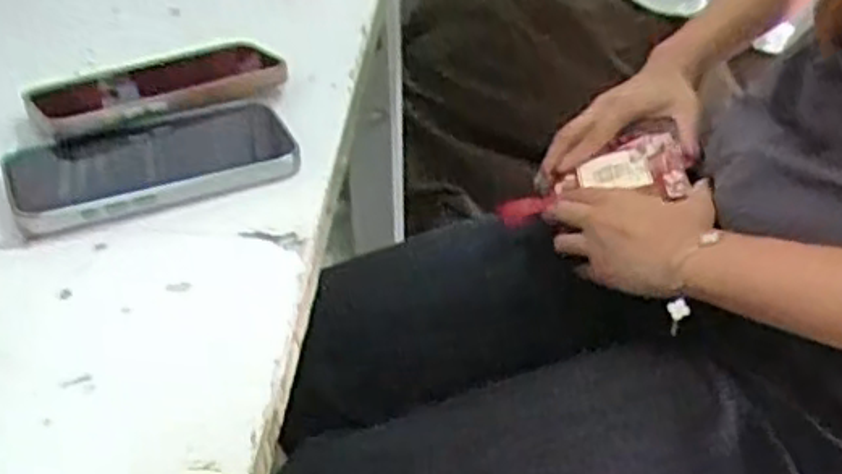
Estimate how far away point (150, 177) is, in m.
0.49
